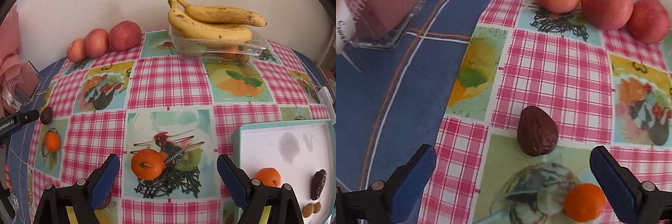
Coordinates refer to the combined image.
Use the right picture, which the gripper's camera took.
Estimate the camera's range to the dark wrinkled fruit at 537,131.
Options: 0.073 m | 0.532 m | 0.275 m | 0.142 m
0.142 m
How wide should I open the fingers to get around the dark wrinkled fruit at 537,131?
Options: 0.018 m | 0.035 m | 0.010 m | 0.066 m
0.035 m
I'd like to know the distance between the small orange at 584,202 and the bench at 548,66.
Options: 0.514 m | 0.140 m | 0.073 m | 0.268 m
0.140 m
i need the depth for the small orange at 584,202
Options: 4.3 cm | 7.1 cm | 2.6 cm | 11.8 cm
11.8 cm
